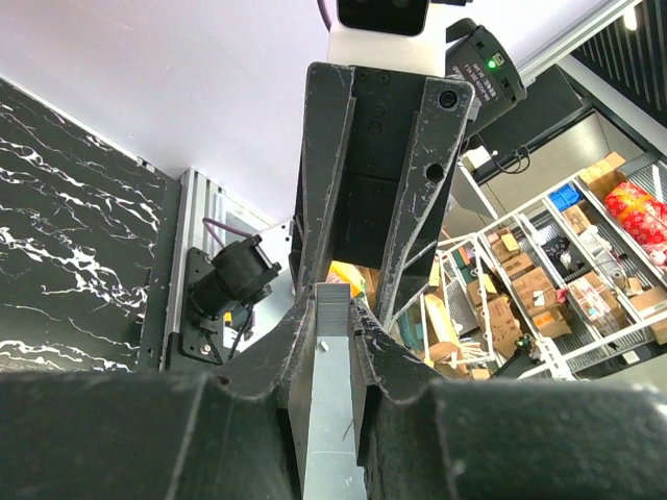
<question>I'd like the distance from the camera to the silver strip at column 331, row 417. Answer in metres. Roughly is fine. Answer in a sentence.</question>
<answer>The photo places the silver strip at column 331, row 417 at a depth of 0.73 m.</answer>
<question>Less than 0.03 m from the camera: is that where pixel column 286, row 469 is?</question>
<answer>No.</answer>
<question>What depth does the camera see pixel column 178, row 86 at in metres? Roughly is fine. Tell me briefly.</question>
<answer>Pixel column 178, row 86 is at a depth of 0.69 m.</answer>
